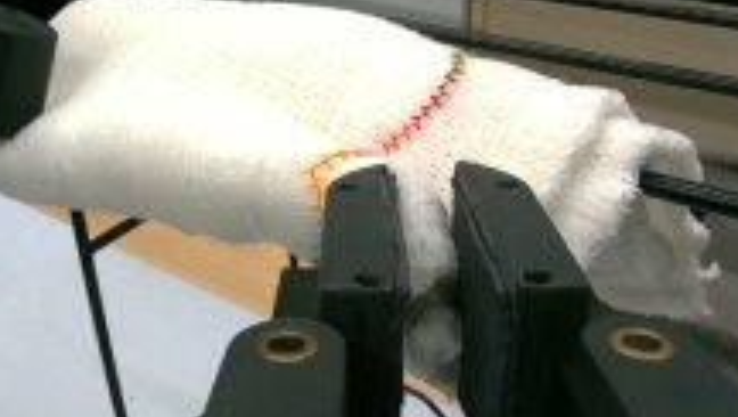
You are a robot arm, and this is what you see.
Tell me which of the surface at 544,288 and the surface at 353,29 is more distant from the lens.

The surface at 353,29

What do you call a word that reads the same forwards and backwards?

A word that reads the same in both directions is called a palindrome.

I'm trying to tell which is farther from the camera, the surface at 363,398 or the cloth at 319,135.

The cloth at 319,135

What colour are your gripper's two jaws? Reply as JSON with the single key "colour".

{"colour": "black"}

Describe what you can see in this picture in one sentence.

A dark two-jawed gripper reaches towards a white cloth with colourful stitching that hangs over a dark rack, with a pale surface below.

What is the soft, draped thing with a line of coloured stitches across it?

It is a piece of cloth, possibly a towel.

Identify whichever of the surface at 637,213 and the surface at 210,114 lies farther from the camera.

The surface at 210,114

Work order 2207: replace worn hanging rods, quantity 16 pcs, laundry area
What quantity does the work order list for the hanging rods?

16 pcs

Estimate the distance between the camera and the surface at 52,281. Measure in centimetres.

Around 53.3 centimeters

